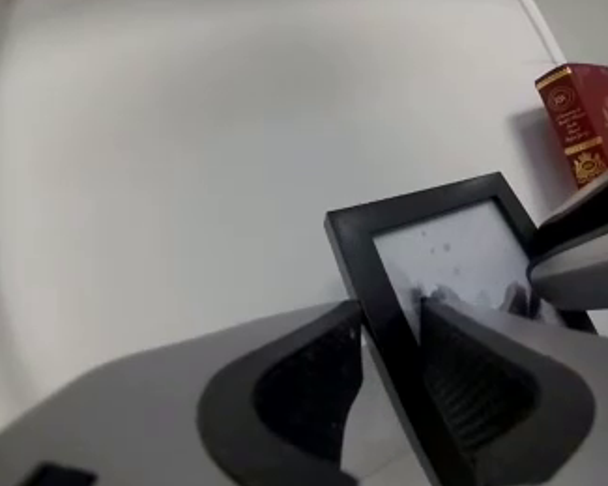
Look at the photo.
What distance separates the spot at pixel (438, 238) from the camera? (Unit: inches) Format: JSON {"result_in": 4.8}
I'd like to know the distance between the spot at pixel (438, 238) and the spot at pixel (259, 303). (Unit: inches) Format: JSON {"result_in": 5.3}
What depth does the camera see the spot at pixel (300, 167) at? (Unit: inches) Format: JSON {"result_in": 8.5}
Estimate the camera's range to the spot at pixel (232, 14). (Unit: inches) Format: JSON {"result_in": 8.3}
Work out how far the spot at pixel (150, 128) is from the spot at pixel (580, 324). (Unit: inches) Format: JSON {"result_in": 12.4}
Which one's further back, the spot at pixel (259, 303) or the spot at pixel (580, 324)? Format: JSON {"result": "spot at pixel (259, 303)"}
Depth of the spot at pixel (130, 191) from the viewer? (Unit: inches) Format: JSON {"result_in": 8.0}
